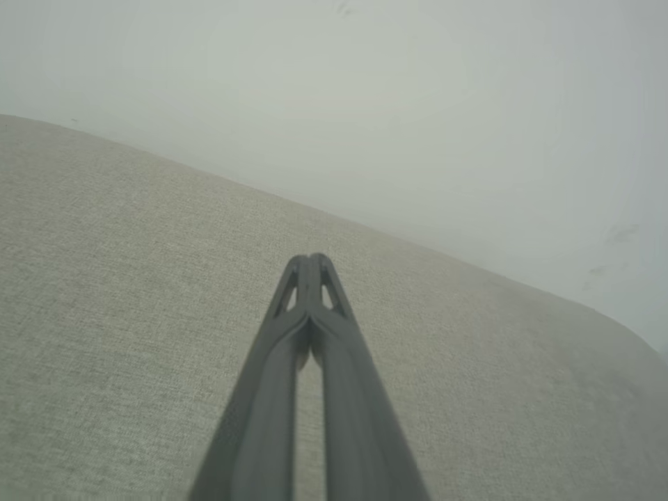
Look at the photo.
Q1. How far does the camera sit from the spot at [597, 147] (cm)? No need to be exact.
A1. It's 63 centimetres away.

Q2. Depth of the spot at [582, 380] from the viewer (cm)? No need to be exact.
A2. Roughly 36 centimetres from the viewpoint.

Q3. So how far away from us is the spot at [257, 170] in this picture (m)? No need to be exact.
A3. Depth: 0.62 metres.

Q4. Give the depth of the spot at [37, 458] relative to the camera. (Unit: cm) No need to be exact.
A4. Estimated at 15 centimetres.

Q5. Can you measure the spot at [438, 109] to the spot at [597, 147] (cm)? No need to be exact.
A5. Estimated: 32 centimetres.

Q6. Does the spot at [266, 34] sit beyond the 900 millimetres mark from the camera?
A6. no

